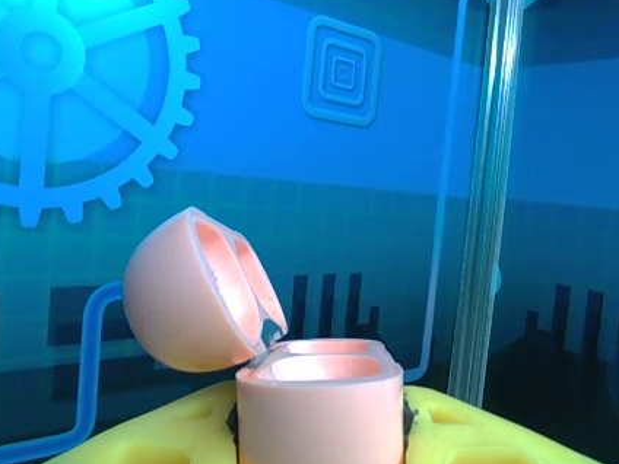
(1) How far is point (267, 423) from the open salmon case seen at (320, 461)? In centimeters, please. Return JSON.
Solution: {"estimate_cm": 0.7}
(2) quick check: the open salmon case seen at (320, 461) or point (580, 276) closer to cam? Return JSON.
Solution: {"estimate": "open salmon case seen at (320, 461)"}
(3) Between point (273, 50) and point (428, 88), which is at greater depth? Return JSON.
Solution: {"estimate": "point (428, 88)"}
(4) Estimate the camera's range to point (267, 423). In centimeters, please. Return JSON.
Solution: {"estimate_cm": 6.6}
